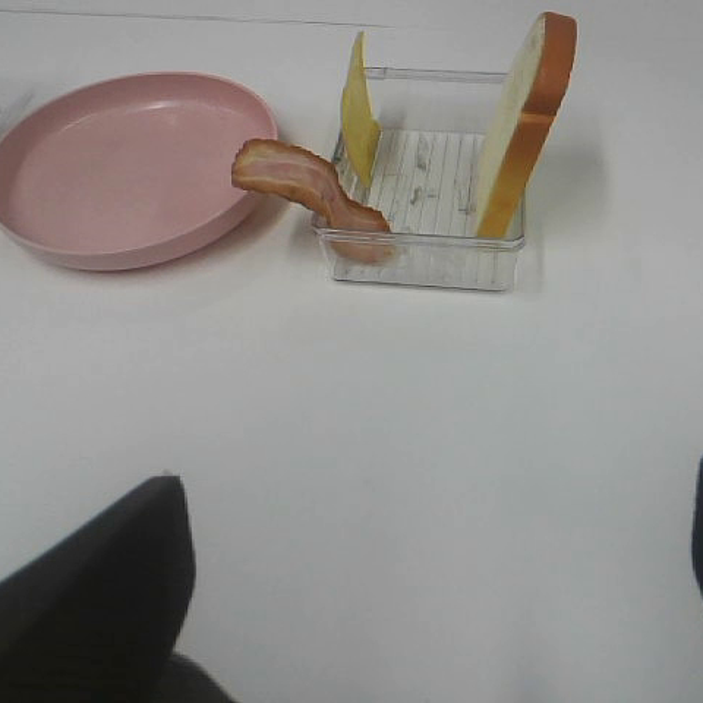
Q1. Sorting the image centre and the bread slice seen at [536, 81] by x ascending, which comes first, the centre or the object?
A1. the centre

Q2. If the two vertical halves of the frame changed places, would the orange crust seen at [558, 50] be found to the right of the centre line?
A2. no

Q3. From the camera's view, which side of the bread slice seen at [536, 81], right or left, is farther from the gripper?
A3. right

